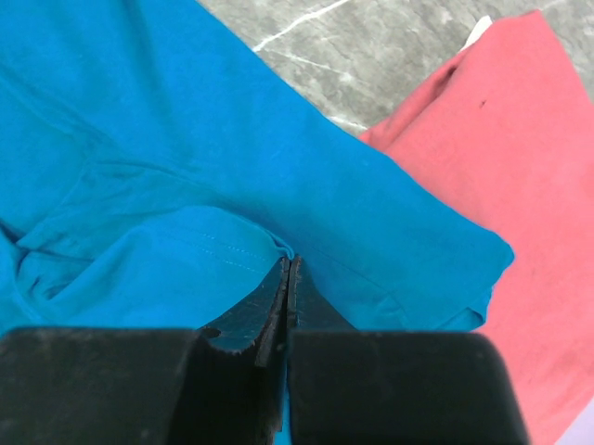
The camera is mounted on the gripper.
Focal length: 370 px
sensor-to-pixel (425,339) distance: 3cm
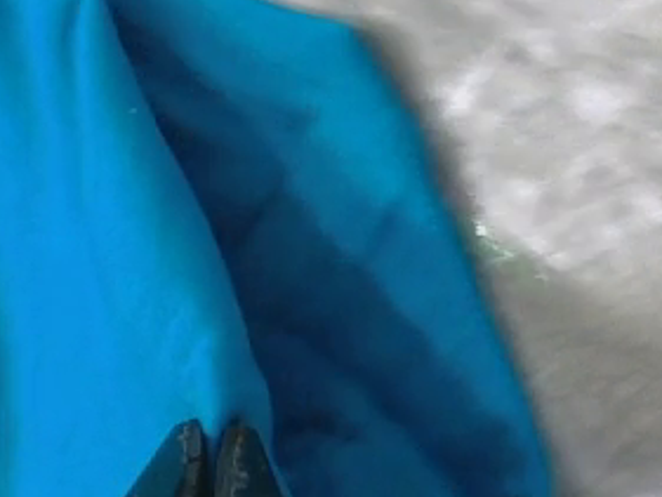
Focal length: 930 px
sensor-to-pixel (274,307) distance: 19cm
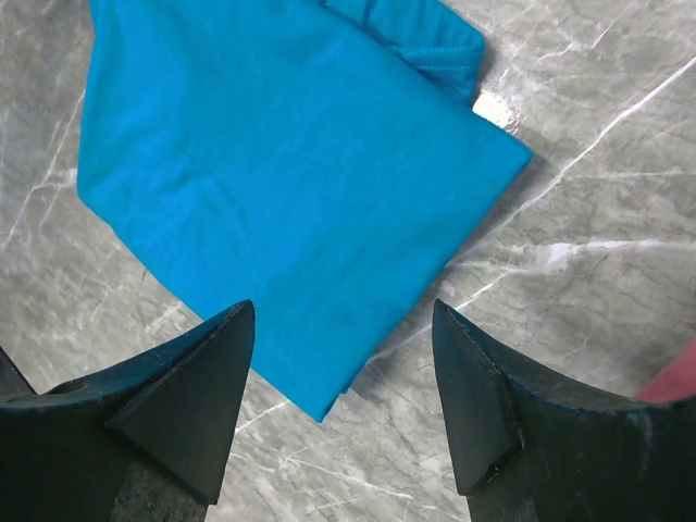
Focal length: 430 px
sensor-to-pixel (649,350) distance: 19cm
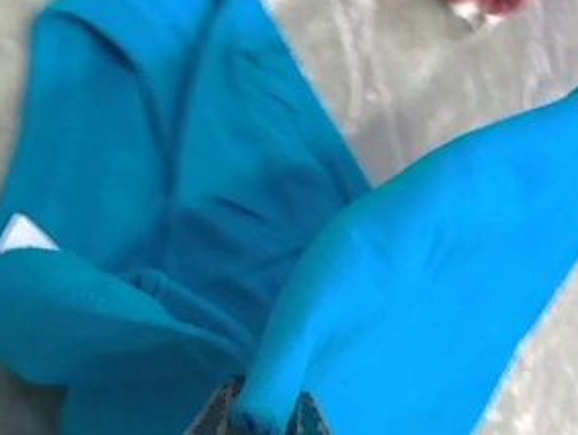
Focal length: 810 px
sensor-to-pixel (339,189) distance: 35cm
